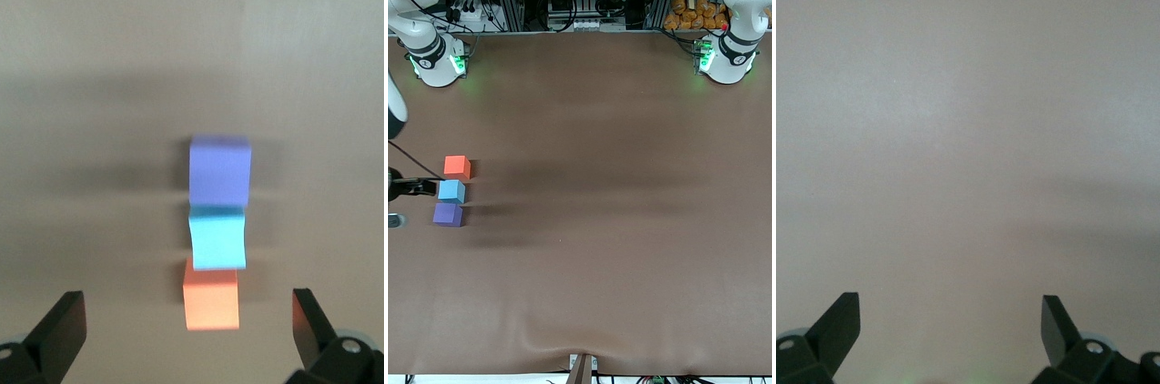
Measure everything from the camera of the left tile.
The Euclidean distance from the gripper fingertips to the blue block located at [217, 237] is 21 centimetres.
Looking through the wrist camera, the vertical separation between the gripper's forward line and the orange block located at [211, 305] is 13 centimetres down.
The distance separating the purple block located at [220, 171] from the fingertips is 20 centimetres.
The orange block located at [211, 305] is positioned to the gripper's right.
The scene depth at the orange block located at [211, 305] is 40 centimetres.
